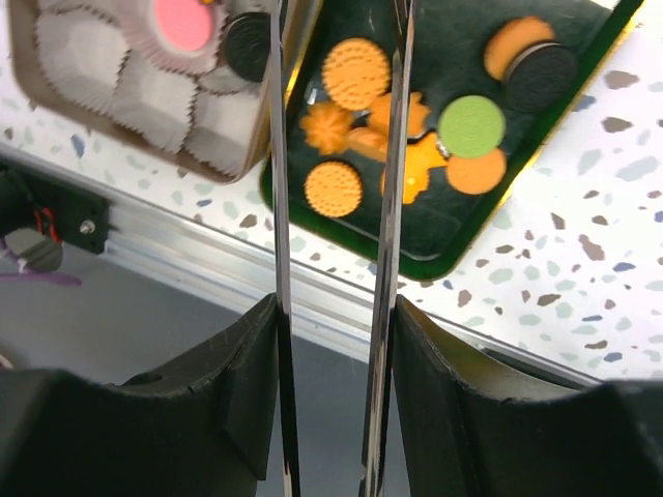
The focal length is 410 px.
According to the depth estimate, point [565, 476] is 4 cm from the camera.
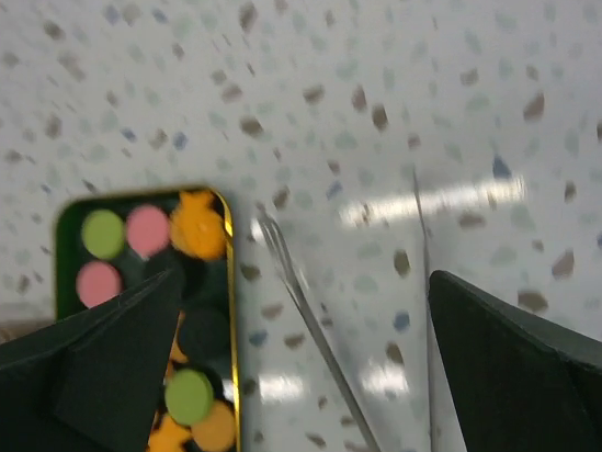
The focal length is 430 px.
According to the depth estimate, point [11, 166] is 45 cm from the camera.
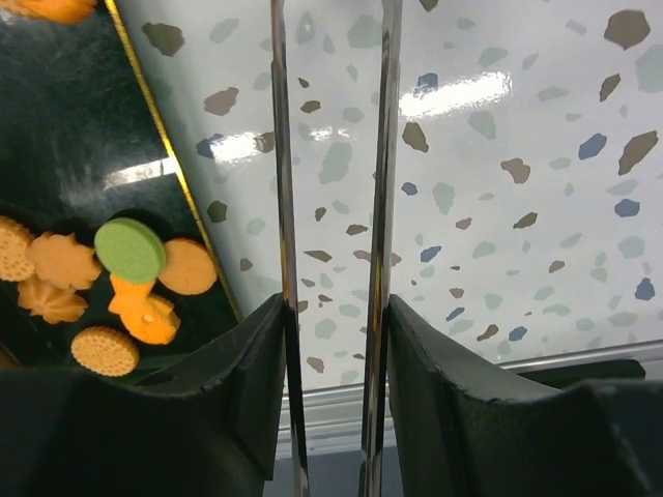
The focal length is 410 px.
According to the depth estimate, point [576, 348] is 31 cm from the camera.
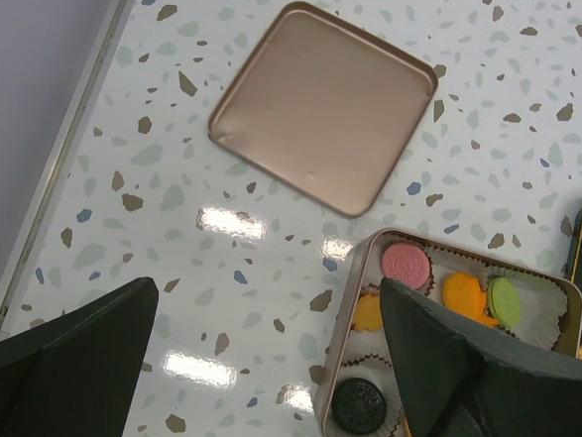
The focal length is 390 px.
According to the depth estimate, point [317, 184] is 39 cm from the camera.
